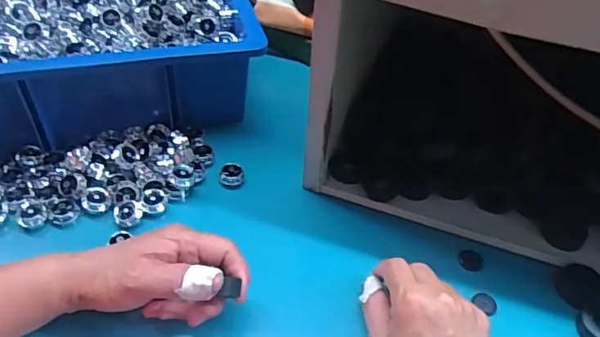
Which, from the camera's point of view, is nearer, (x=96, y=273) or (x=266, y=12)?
(x=96, y=273)

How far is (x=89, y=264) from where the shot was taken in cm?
37.5

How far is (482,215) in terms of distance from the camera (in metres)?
0.50

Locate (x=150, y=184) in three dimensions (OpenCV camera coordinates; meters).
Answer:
(-0.147, 0.016, 0.502)

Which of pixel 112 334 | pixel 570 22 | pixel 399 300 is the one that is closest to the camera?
pixel 570 22

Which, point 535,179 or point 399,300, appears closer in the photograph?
point 399,300

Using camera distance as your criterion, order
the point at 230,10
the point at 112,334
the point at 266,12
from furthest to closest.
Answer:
the point at 266,12
the point at 230,10
the point at 112,334

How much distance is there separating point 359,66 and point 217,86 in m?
0.18

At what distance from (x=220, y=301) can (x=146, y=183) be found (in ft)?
0.54

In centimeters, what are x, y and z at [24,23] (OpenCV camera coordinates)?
(-30.1, -15.9, 55.6)

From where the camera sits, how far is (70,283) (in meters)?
0.37

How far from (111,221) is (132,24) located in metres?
0.24

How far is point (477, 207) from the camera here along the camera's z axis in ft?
1.67

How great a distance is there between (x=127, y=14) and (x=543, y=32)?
448 millimetres

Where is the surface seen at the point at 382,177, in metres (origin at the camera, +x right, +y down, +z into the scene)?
(0.085, 0.009, 0.520)

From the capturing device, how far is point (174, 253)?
38.1 cm

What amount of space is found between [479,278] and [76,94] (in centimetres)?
46.4

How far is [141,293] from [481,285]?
29.1cm

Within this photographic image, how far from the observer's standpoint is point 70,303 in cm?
37.4

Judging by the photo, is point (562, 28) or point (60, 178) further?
point (60, 178)

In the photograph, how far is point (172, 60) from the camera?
502 mm

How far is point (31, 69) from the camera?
46.9 centimetres

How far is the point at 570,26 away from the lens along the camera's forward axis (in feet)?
1.07
